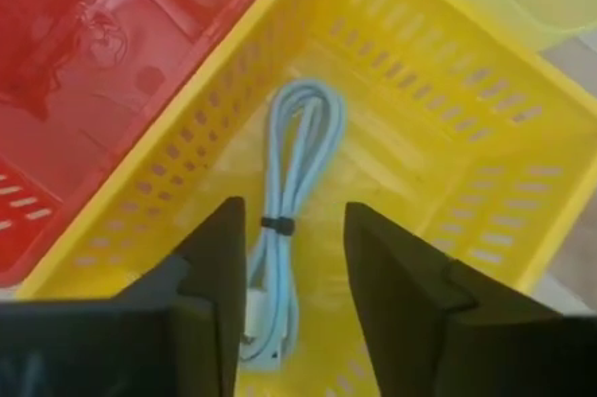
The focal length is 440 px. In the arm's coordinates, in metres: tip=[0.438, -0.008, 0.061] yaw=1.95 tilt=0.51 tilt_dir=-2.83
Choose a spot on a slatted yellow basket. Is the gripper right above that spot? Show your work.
Slatted yellow basket: at (464, 115)
Where the gripper would land: (284, 226)
Gap right in the image ≈ 0.071 m
Gap up in the image ≈ 0.044 m
Image right, in the arm's axes = (cos(yaw), sin(yaw)) = (cos(1.95), sin(1.95)) = (-0.370, 0.929)
Image up, in the arm's axes = (-sin(yaw), cos(yaw)) = (-0.929, -0.370)
Move = gap right × image right + gap up × image up = 0.071 × (-0.370, 0.929) + 0.044 × (-0.929, -0.370) = (-0.067, 0.050) m
Target = tip + move = (0.438, -0.008) + (-0.067, 0.050) = (0.371, 0.042) m
Length of the move = √((-0.067)² + 0.050²) = 0.084 m
Lined up (within 0.02 m)? 0.084 ≥ 0.02, so no
